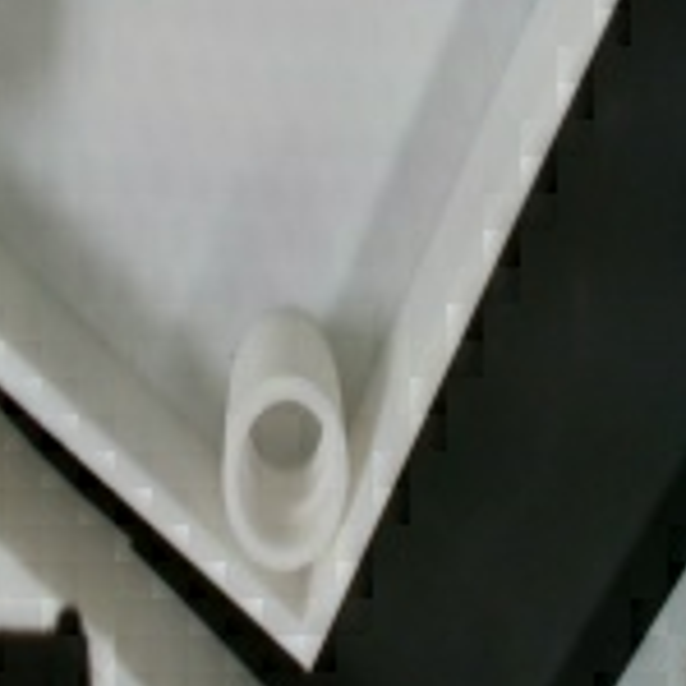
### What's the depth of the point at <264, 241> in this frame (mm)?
Around 194 millimetres.

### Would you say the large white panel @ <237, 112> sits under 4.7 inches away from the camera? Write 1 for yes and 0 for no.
0

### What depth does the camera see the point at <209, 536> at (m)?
Estimated at 0.180 metres.

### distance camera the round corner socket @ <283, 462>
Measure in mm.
Looks like 206 millimetres.

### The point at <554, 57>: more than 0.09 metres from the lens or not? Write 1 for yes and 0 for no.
1

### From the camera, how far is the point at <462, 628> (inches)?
Somewhere near 9.3 inches.

